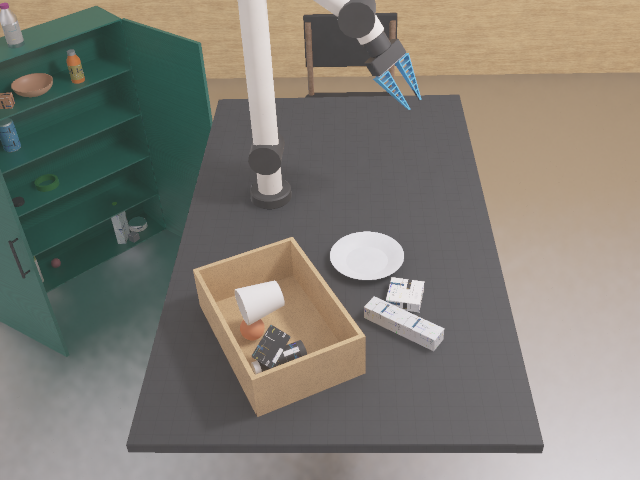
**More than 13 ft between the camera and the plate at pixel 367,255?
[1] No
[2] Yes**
1

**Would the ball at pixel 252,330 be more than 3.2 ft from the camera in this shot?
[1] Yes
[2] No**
1

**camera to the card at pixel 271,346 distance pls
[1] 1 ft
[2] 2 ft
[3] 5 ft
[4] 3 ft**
3

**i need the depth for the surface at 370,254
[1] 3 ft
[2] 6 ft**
2

